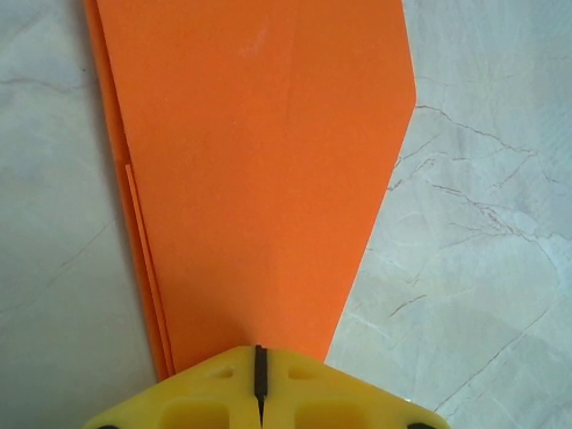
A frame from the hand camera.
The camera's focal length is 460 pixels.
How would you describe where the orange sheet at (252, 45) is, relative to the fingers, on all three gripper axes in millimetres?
2 millimeters to the left, 61 millimeters up, 29 millimeters forward
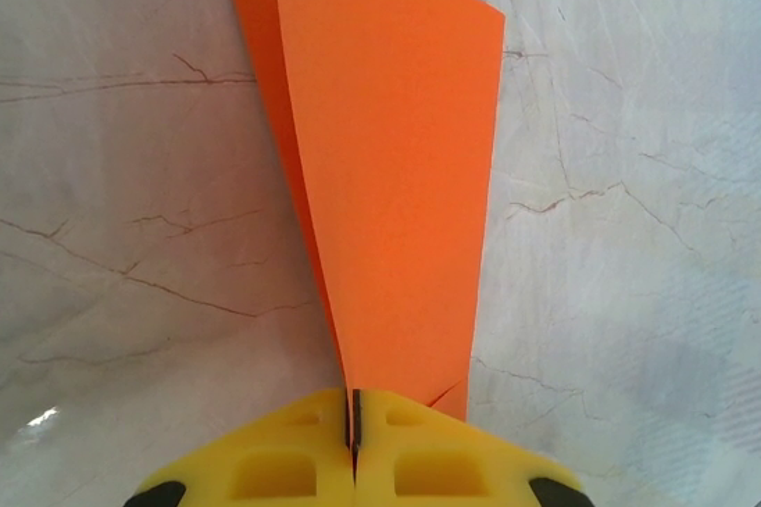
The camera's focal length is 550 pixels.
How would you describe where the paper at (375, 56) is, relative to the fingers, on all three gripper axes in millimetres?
5 millimeters to the right, 51 millimeters up, 57 millimeters forward
